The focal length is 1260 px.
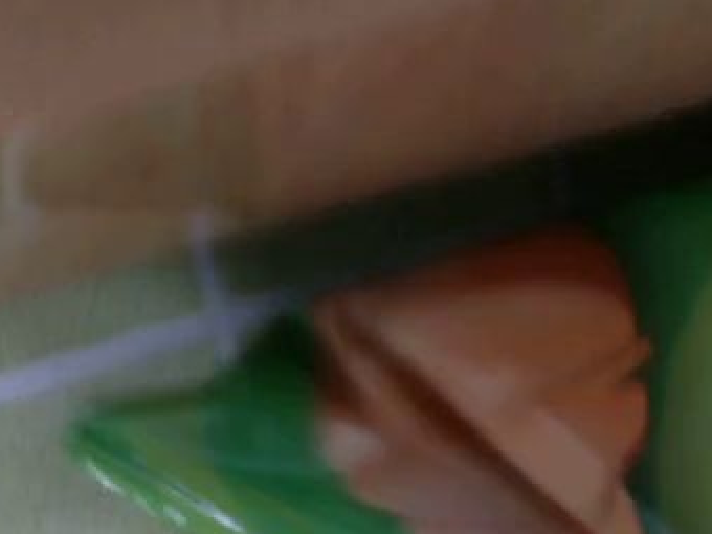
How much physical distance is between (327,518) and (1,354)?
0.070 meters

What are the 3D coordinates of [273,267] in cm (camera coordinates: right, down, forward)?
(-1.0, 0.0, 15.9)

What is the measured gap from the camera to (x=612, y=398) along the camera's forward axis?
0.103m

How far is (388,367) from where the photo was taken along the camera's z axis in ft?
0.344

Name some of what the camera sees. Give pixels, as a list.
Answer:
- box wall [315,36]

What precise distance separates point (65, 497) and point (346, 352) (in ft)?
0.208

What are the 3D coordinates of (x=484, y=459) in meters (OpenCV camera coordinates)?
(0.010, 0.015, 0.100)

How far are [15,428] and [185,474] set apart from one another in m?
0.056

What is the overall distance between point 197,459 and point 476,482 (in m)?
0.024

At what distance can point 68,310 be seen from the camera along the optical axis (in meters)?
0.157

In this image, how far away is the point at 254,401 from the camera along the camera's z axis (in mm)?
108

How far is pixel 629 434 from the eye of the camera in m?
0.102

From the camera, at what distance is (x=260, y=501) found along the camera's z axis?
103mm

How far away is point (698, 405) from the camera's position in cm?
10.0

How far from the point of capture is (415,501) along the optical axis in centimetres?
10.0
